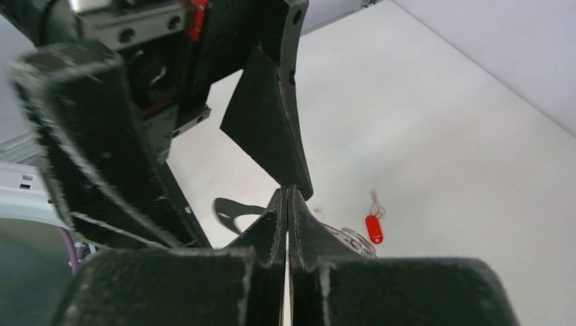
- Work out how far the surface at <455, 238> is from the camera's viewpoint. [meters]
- Roughly 0.484 m.
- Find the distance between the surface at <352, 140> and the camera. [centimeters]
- 57.5 cm or so.
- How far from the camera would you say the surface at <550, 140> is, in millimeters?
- Depth: 580 mm.
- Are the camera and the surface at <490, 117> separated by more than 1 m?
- No
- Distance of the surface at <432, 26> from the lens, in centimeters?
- About 73.2 cm from the camera.
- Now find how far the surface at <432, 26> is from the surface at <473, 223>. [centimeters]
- I get 50.6 cm.
